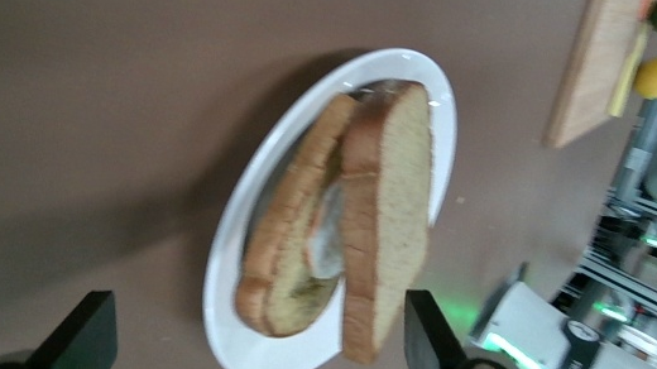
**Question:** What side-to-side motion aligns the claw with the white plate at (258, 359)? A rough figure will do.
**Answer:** Maybe 10 millimeters to the left.

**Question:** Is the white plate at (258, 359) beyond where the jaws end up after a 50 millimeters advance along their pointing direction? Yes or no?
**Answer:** Yes

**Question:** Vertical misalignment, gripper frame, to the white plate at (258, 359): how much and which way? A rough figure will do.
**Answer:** 91 millimeters down in the wrist view.

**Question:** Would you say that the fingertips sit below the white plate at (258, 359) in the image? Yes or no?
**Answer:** No.

